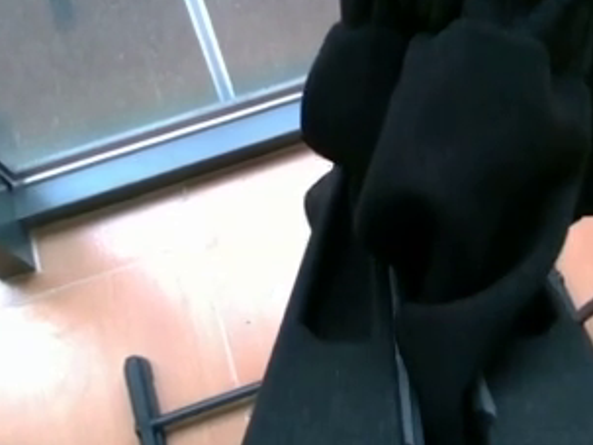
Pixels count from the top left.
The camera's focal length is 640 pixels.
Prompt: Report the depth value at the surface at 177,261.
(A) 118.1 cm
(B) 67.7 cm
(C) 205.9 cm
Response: (A)

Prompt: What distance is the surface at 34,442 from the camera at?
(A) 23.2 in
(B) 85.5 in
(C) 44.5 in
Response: (C)

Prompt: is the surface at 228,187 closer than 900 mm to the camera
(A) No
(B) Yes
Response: (A)

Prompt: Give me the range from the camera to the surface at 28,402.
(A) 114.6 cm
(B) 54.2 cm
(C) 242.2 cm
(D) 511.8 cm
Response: (A)

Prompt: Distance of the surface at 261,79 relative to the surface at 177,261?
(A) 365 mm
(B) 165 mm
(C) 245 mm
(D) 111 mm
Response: (A)

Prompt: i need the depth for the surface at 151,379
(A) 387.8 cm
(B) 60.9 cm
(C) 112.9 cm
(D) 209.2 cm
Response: (C)

